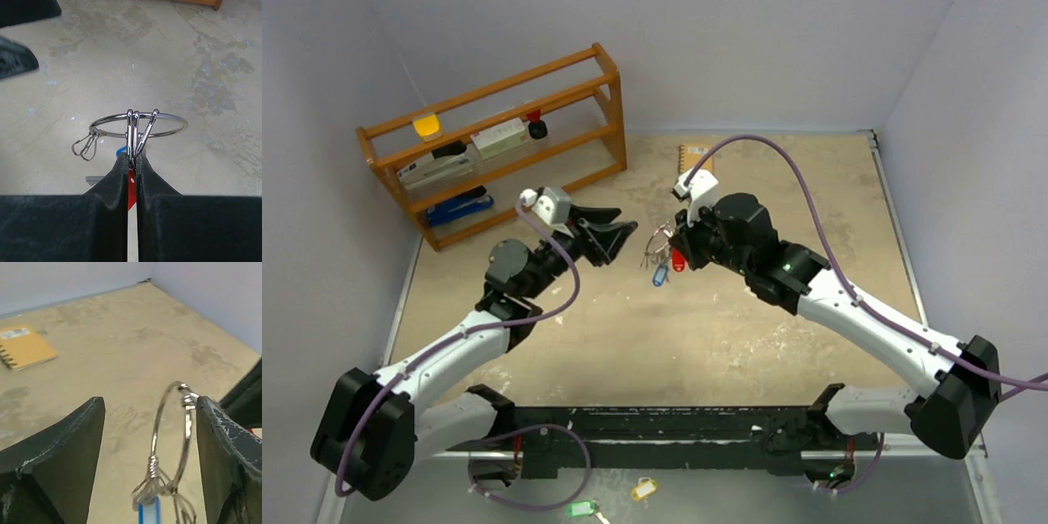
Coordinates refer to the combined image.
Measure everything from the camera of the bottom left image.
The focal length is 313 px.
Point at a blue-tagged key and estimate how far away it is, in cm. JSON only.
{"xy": [148, 522], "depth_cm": 27.8}
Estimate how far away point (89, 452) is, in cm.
11.7
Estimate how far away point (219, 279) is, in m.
0.827
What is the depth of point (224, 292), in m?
0.829
